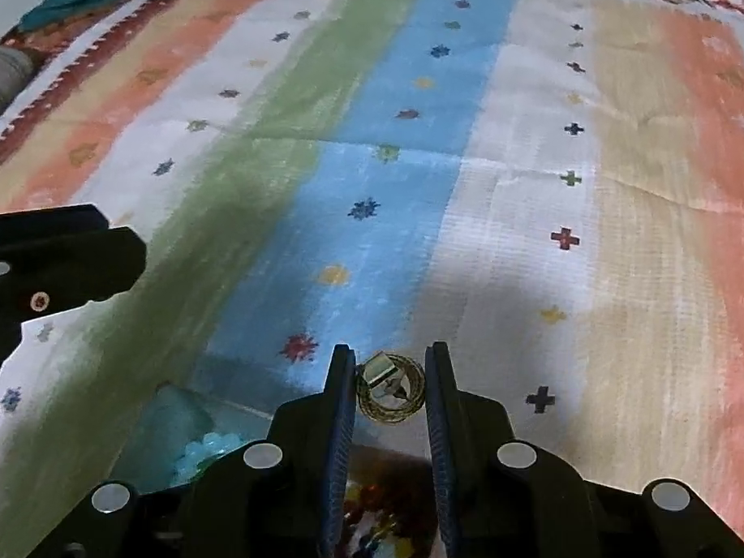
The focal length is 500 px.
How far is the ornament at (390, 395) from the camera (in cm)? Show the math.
Physical span ≈ 1.7 cm
Edge pixels: (390, 353), (390, 424)
Span in pixels = 424 − 353 = 71 px
Distance = focal length × physical span / span in pixels = 500 × 1.7 / 71 = 12.0 cm
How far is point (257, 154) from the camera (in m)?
0.41
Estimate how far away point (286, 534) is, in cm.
6.6
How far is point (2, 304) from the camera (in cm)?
7.9
